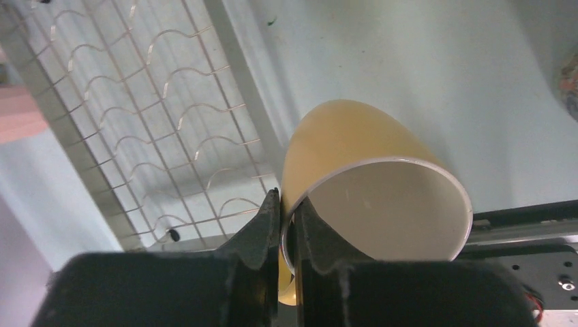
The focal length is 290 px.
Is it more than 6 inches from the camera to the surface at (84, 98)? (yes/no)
yes

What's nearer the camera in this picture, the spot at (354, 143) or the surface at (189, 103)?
It's the spot at (354, 143).

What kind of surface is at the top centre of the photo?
It is a flat, smooth, pale grey surface.

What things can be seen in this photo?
A cup or bowl, a wire rack, black gripper fingers, a pale surface and a black metal rail

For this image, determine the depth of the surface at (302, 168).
Roughly 4.8 inches from the viewpoint.

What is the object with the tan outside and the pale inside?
It is a cup or bowl.

